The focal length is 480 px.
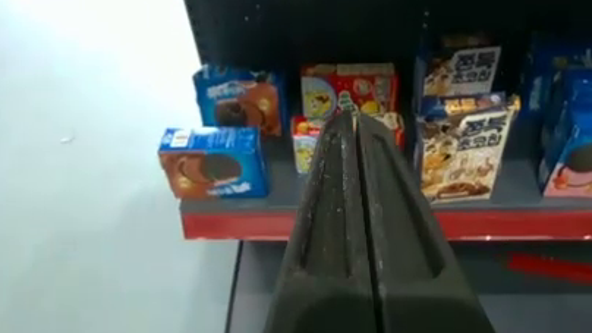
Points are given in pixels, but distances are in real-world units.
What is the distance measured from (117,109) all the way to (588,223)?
141.2 cm

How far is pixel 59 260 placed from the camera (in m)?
1.260

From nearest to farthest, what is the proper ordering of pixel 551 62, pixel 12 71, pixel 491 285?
1. pixel 551 62
2. pixel 491 285
3. pixel 12 71

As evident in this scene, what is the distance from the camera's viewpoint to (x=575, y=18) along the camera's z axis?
2.387ft

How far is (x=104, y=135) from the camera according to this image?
154.4cm

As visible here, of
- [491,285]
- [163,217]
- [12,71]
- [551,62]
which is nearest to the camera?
[551,62]

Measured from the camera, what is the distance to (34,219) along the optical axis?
53.25 inches

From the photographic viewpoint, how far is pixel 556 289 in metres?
0.967

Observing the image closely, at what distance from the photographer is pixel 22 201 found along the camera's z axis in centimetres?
139.9

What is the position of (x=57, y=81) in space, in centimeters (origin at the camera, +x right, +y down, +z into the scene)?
(-84.4, -30.3, 173.5)

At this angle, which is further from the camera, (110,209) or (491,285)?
(110,209)

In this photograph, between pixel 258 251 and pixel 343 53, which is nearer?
pixel 343 53

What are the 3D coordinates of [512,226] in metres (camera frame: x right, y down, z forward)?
(0.304, 0.084, 0.665)

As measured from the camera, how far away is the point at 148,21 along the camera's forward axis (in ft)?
6.332

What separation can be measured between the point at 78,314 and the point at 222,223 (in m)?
0.661

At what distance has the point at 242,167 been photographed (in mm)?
668

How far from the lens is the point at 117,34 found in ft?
6.184

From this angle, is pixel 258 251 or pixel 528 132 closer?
pixel 528 132

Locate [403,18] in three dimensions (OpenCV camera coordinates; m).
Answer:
(0.175, -0.238, 0.763)

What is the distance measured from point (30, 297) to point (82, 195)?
30.7 centimetres

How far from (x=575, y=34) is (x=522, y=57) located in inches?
3.89

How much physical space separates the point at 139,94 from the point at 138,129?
0.171 m

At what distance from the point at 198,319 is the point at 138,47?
1.120 metres
